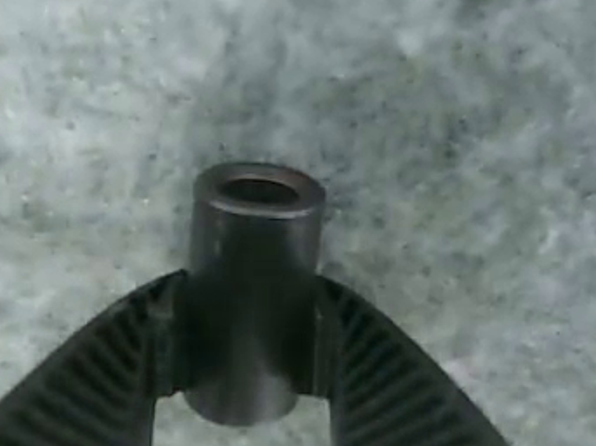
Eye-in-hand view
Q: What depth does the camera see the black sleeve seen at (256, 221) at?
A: 10.6cm
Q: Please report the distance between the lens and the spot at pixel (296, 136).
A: 12.5cm
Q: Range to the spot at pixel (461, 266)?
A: 13.1cm
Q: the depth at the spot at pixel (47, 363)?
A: 10.2cm
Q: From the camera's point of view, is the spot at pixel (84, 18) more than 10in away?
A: no
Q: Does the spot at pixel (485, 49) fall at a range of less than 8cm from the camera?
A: no
